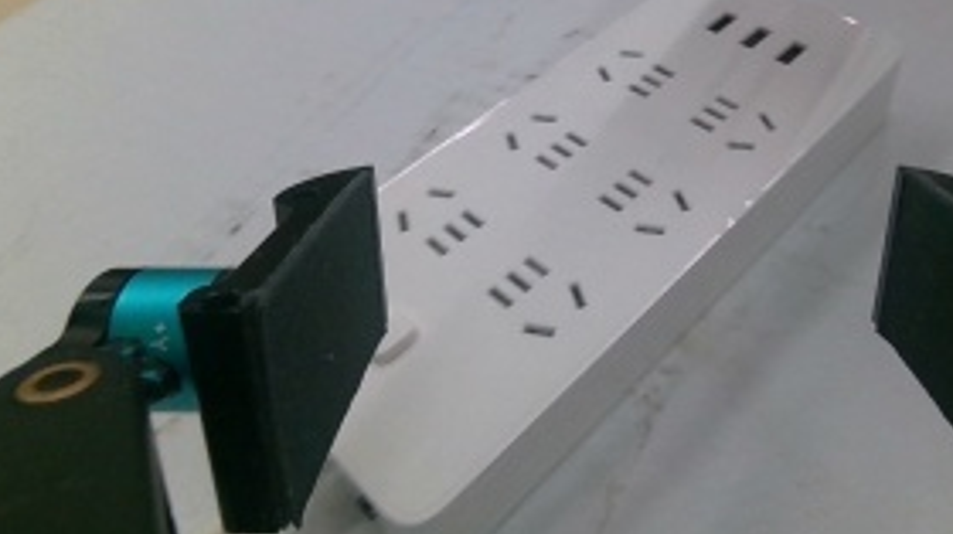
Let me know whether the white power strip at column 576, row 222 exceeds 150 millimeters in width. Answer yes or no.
no
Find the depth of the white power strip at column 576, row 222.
about 20 centimeters
